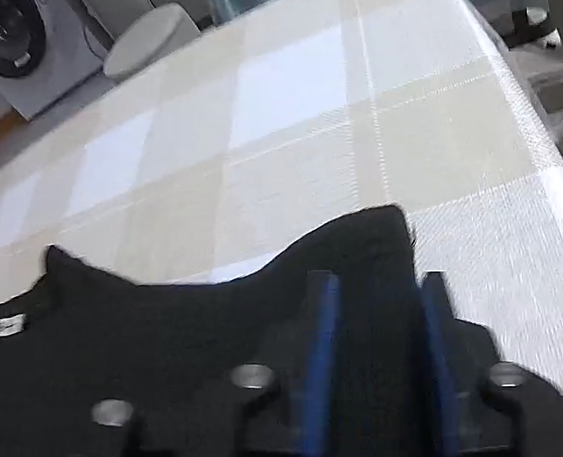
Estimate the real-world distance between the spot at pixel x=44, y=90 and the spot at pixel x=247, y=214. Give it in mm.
About 2069 millimeters apart.
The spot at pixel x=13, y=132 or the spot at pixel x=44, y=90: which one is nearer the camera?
The spot at pixel x=44, y=90, by the look of it.
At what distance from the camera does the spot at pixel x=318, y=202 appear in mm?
221 millimeters or so.
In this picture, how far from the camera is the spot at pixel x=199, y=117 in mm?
Around 317 millimeters.
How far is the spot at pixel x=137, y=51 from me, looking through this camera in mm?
1192 millimeters or so.
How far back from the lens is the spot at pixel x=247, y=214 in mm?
The camera is 242 millimeters from the spot at pixel x=247, y=214.
